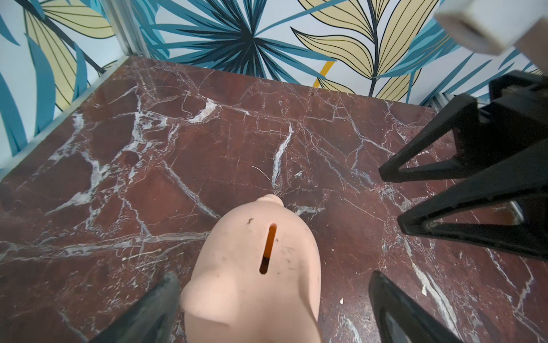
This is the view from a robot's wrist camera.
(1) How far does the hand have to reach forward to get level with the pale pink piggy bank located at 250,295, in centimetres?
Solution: About 0.5 centimetres.
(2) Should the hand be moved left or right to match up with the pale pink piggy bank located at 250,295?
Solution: Left.
